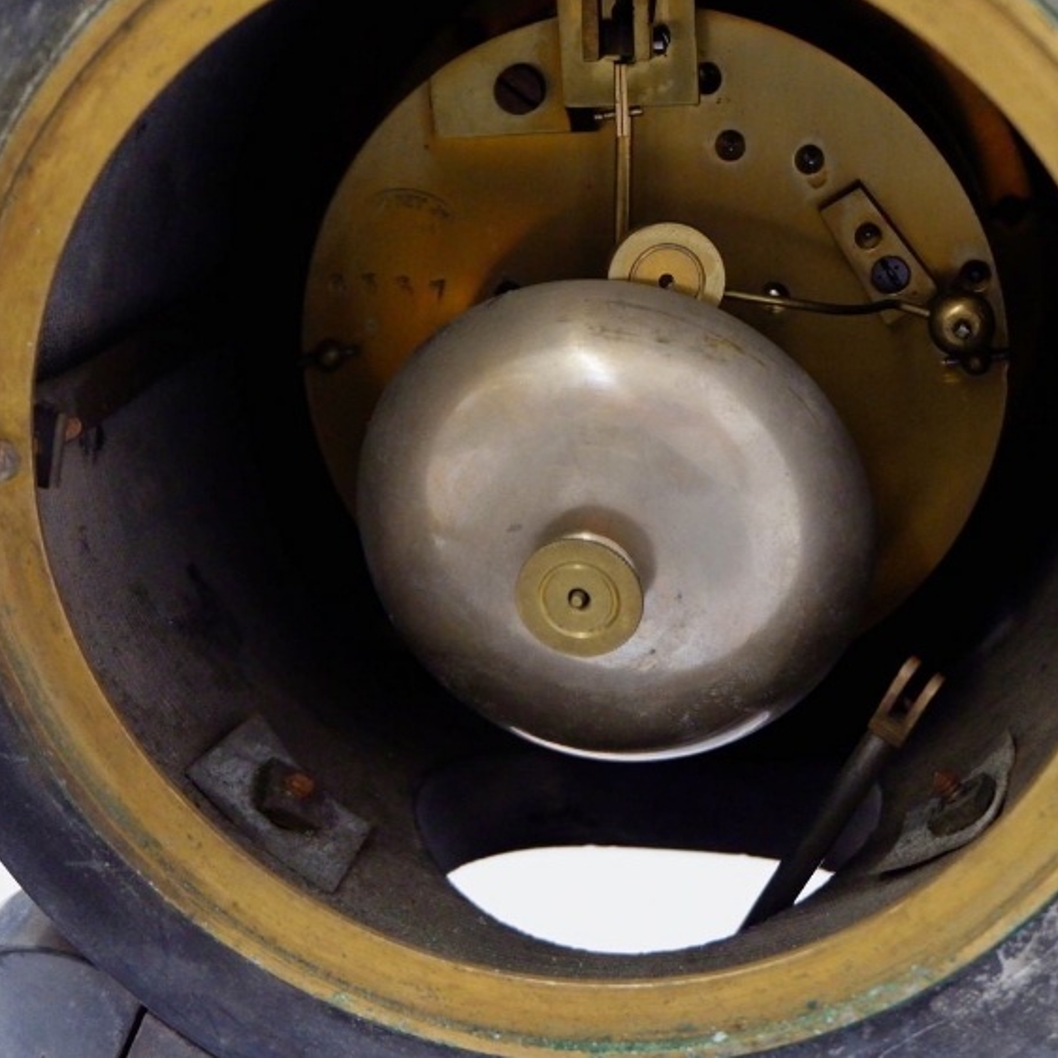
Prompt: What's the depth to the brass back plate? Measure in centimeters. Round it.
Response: 38 cm

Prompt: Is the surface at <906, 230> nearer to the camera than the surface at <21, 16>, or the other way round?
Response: The surface at <21, 16>

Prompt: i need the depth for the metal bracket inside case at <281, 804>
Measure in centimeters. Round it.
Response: 35 cm

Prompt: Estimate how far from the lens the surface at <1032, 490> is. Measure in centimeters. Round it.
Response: 40 cm

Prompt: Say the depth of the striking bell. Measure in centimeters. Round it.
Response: 34 cm

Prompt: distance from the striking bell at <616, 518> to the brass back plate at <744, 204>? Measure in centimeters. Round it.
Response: 6 cm

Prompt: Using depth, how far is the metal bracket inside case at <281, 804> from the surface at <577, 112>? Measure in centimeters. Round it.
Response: 10 cm

